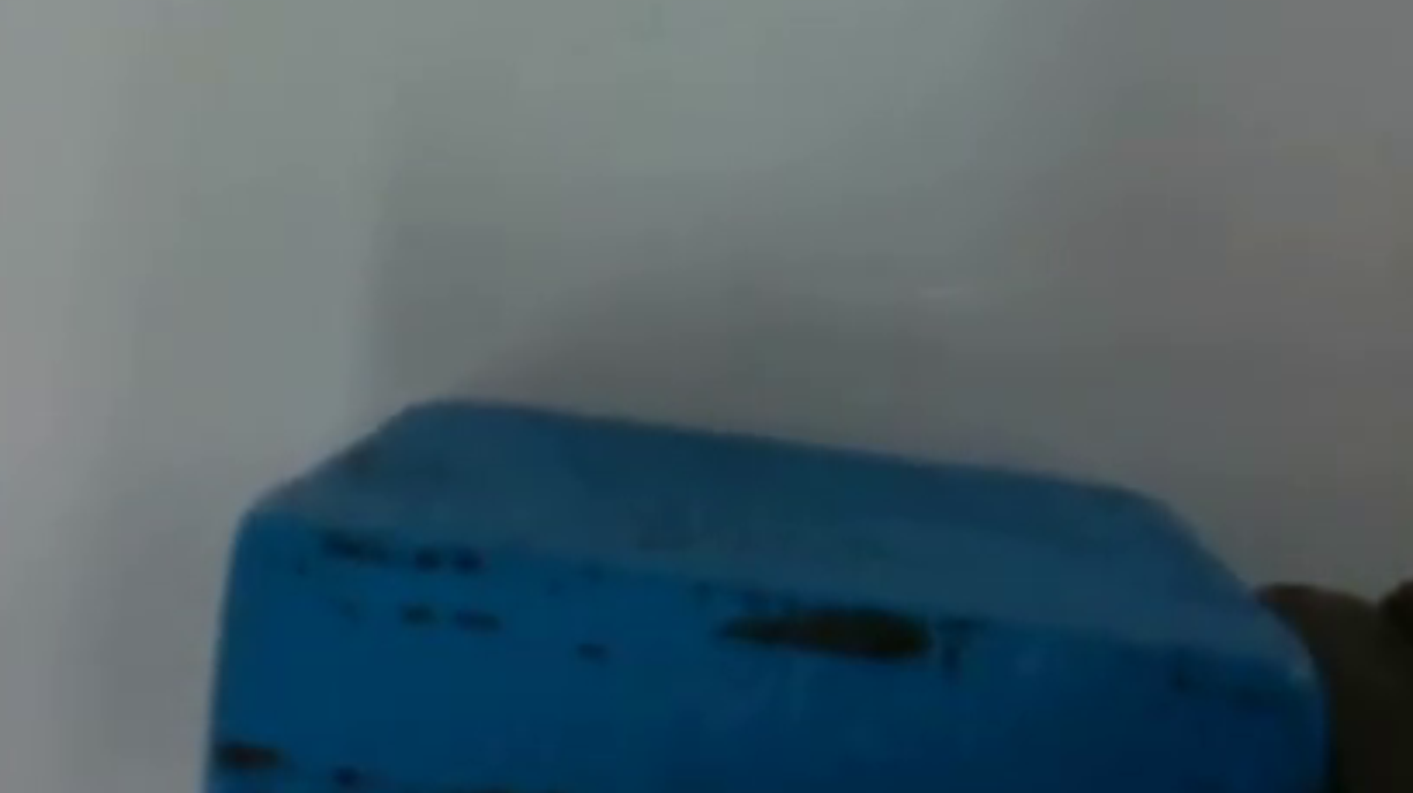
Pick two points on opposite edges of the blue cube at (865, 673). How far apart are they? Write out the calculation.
Physical size ≈ 5.4 cm
Edge pixels: (216, 673), (1314, 673)
Size in the image = 1314 - 216 = 1098 px
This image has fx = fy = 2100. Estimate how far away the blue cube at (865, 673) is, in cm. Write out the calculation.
Distance from the camera = focal length * physical size / size in the image = 2100 * 5.4 / 1098 = 10.3 cm
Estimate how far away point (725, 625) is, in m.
0.102
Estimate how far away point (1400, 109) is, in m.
0.153
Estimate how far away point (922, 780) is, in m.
0.100
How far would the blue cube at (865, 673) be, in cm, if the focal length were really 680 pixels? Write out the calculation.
Distance from the camera = focal length * physical size / size in the image = 680 * 5.4 / 1098 = 3.3 cm
